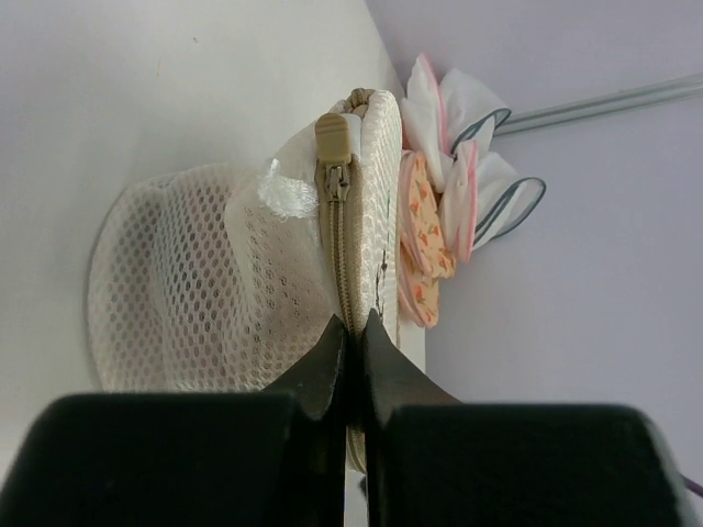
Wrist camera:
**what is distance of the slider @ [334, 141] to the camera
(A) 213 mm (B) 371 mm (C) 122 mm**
C

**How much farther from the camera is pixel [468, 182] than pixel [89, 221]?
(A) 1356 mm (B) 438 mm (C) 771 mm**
B

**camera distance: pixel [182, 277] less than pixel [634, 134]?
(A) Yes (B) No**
A

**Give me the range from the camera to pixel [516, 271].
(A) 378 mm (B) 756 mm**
B

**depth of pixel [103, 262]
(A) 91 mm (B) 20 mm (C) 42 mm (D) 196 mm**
D

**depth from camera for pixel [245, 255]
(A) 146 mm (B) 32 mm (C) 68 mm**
A

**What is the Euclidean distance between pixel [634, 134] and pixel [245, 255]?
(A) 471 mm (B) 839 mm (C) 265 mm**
B

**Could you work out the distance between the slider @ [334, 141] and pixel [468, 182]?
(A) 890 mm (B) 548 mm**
B

